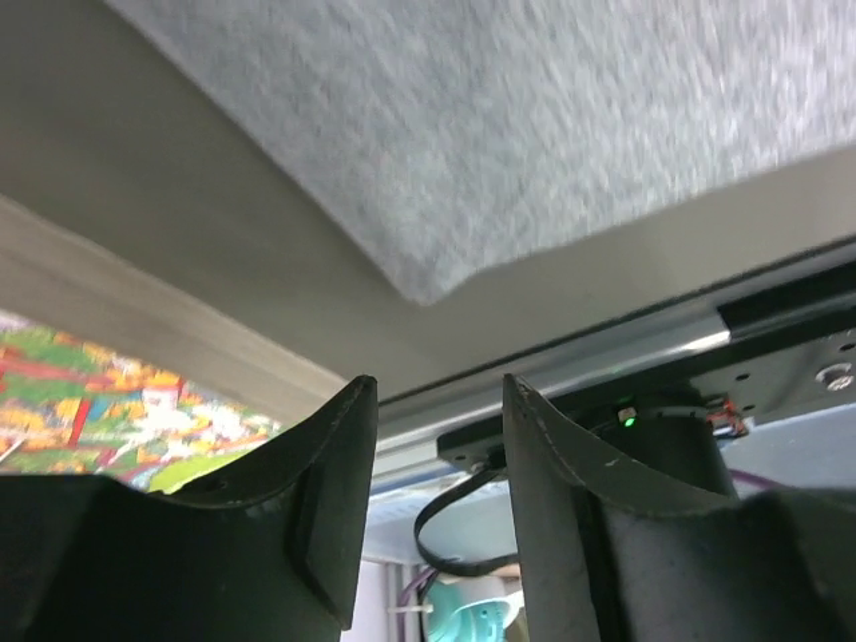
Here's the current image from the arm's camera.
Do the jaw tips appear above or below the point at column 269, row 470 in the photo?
Above.
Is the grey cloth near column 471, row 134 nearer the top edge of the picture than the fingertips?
Yes.
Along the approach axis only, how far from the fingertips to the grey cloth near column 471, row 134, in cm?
3.2
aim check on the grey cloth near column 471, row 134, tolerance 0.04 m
No.
